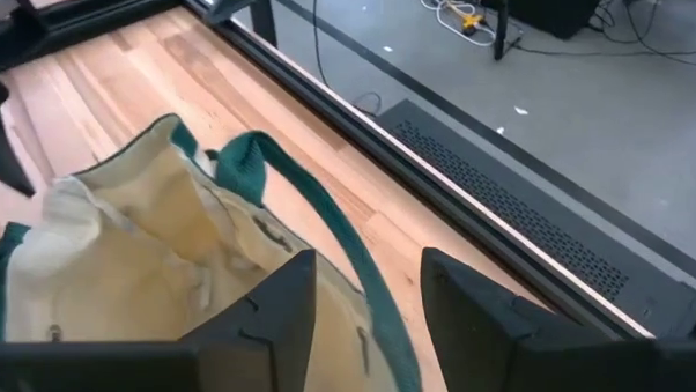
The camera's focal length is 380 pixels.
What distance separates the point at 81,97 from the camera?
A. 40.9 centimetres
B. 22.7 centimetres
A
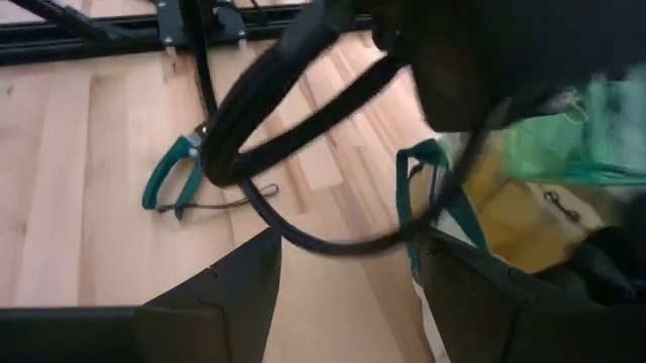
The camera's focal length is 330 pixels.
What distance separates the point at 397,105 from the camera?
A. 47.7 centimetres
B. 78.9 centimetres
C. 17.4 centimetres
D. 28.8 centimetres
A
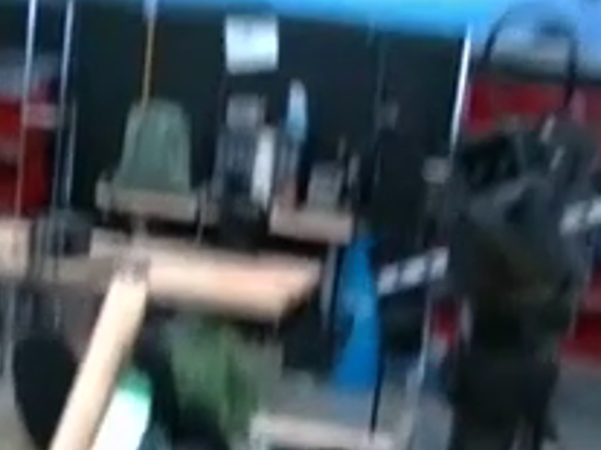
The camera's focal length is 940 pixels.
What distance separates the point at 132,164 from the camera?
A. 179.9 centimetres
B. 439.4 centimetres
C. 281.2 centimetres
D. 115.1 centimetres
B
